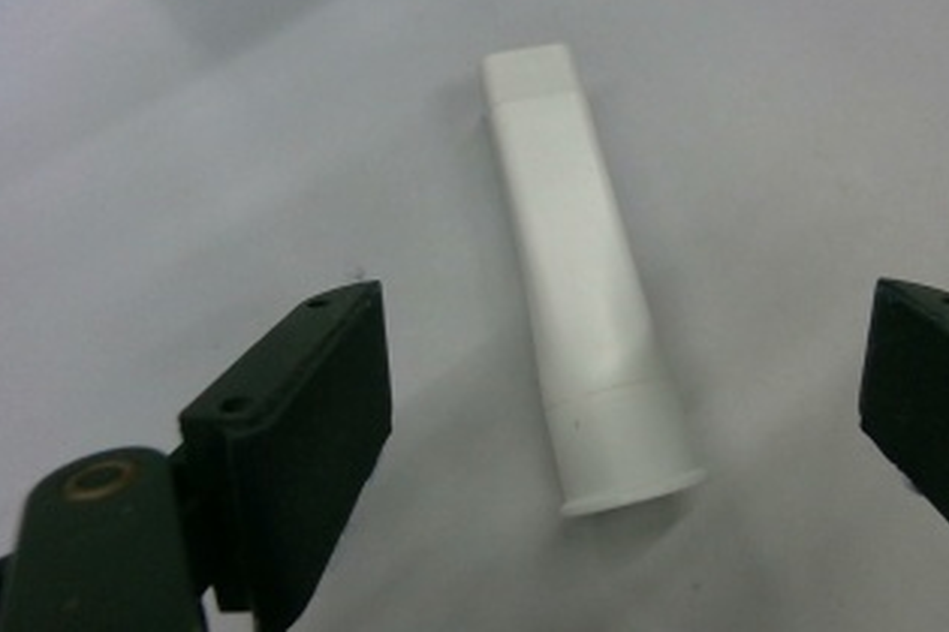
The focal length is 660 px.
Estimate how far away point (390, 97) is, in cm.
14.8
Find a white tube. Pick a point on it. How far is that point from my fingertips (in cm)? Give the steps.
Where the fingertips would meet: pixel (630, 314), depth ≈ 11.4 cm
White tube: pixel (588, 287), depth ≈ 11.6 cm
Ahead = object depth - fingertip depth = 11.6 - 11.4 = 0.2 cm
Right of the fingertips ≈ -0.7 cm
Down from the fingertips ≈ -0.5 cm
Total distance = √(ahead² + right² + down²) = √(0.2² + (-0.7)² + (-0.5)²) = 0.9 cm
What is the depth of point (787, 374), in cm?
13.7
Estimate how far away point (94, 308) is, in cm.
12.9
